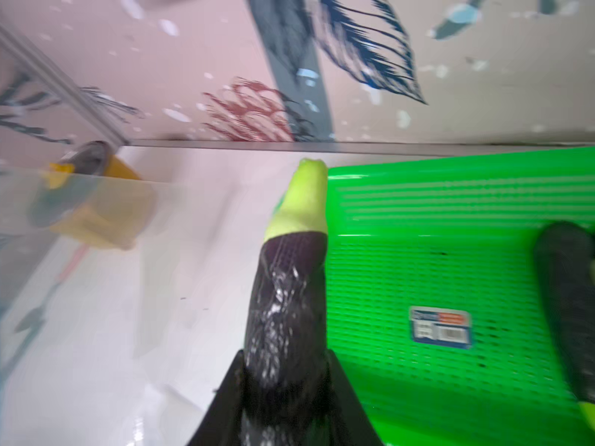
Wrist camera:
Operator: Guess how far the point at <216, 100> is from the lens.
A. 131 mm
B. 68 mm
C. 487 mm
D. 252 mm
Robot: C
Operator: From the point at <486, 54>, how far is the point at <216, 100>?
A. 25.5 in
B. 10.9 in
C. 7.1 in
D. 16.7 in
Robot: D
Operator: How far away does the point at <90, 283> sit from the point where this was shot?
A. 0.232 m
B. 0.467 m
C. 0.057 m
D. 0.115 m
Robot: B
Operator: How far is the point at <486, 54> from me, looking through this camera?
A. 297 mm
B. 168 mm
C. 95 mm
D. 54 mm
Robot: A
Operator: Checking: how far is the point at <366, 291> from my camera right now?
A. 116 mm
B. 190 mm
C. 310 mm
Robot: C
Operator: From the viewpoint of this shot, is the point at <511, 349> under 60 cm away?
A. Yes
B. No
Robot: A
